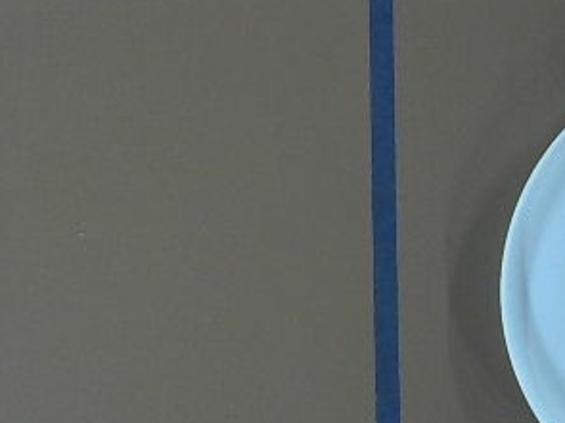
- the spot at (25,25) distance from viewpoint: 36.9cm
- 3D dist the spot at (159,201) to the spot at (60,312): 6.2cm
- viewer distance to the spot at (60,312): 37.4cm
